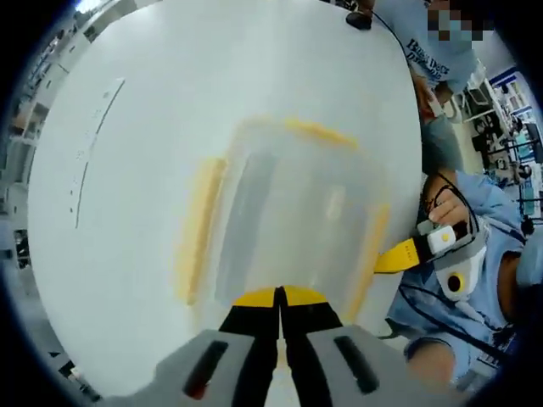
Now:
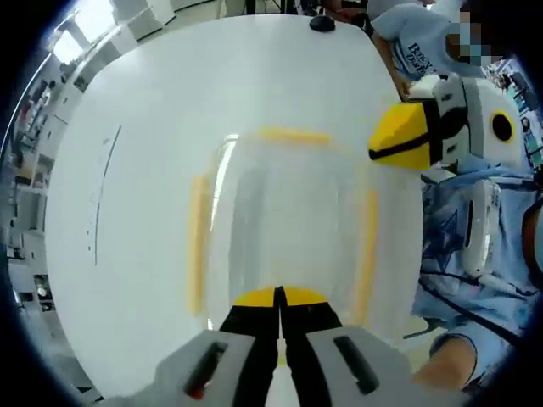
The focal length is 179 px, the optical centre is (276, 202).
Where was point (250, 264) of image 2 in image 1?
[251, 256]
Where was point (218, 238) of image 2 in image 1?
[220, 226]
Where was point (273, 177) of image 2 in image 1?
[287, 171]
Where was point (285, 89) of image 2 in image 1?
[313, 79]
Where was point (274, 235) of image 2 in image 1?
[279, 230]
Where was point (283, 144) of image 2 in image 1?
[303, 138]
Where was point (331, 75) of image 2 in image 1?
[360, 75]
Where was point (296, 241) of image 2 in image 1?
[300, 239]
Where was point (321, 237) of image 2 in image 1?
[324, 239]
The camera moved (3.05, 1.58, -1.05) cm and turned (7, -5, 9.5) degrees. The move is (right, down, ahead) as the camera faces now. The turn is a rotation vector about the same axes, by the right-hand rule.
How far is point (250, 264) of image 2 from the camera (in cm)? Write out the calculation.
Same point in image 1: (251, 256)
Lens distortion: small
Corrected for the turn = (251, 256) rotated by (-7, 5, -9.5) degrees = (277, 283)
Disparity in x = 277 - 250 = 27 px
Pixels from centre = 277 - 276 = 1 px
Depth = (focal length * move right - pixels from centre * move ahead) / disparity = (179 * 3.05 - 1 * (-1.05)) / 27 = (545.95 - (-1.05)) / 27 = 547 / 27 = 20.3 cm
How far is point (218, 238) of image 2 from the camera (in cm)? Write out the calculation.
Same point in image 1: (220, 226)
Lens distortion: small
Corrected for the turn = (220, 226) rotated by (-7, 5, -9.5) degrees = (242, 256)
Disparity in x = 242 - 218 = 24 px
Pixels from centre = 242 - 276 = -34 px
Depth = (focal length * move right - pixels from centre * move ahead) / disparity = (179 * 3.05 - (-34) * (-1.05)) / 24 = (545.95 - 35.7) / 24 = 510.25 / 24 = 21.3 cm
